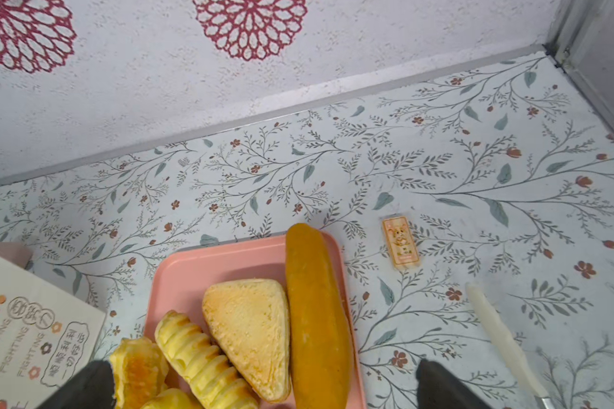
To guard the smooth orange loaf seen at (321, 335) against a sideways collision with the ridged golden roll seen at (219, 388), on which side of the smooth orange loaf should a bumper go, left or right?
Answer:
Left
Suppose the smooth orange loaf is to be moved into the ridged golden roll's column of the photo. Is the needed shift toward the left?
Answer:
Yes
